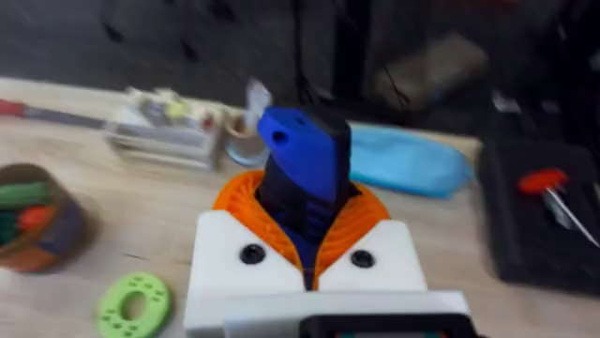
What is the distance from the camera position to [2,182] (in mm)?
486

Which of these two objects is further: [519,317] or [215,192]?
[215,192]

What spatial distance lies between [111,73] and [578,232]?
225.6 cm

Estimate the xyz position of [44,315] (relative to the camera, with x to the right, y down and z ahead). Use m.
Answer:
(-0.349, 0.204, 0.459)

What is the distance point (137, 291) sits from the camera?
46.2 centimetres

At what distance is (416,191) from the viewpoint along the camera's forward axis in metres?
0.55

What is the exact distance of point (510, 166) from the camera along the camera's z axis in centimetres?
53.5

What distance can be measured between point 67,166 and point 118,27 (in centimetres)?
205.2

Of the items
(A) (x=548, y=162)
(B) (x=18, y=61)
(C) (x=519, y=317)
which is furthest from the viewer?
(B) (x=18, y=61)

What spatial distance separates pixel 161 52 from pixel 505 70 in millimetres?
2114

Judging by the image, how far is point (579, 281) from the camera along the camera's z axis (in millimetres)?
446

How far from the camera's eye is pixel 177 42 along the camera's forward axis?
217.5 cm

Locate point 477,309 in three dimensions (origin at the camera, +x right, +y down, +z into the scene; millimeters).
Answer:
(238, 199, 469)

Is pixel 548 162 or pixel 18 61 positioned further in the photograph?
pixel 18 61

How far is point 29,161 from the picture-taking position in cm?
60.3

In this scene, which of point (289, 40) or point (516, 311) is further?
point (289, 40)

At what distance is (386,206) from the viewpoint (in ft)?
1.84

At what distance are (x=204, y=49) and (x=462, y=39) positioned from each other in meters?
1.58

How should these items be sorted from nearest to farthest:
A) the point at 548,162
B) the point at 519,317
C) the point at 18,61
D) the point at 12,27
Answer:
the point at 519,317 < the point at 548,162 < the point at 18,61 < the point at 12,27

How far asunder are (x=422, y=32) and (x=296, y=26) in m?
1.16

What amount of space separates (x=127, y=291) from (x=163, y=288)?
0.05m

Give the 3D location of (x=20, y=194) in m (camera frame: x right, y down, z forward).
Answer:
(-0.398, 0.043, 0.480)

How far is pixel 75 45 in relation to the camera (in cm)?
215.5
